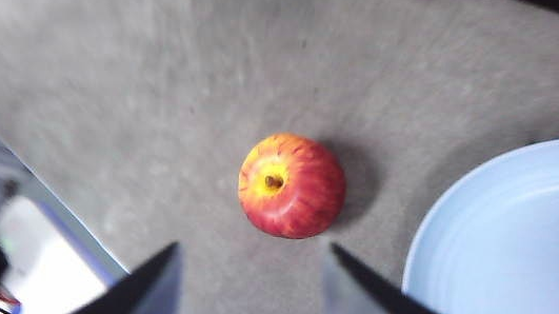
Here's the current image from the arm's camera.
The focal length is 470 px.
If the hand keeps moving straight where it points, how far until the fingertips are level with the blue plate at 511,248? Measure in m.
roughly 0.143 meters

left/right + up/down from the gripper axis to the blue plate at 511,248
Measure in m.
0.160 meters right and 0.086 meters down

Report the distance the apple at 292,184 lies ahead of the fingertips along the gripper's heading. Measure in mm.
roughly 167 millimeters

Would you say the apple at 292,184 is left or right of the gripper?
right

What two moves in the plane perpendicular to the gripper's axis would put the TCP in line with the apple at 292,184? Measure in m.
0.024 meters right and 0.053 meters down

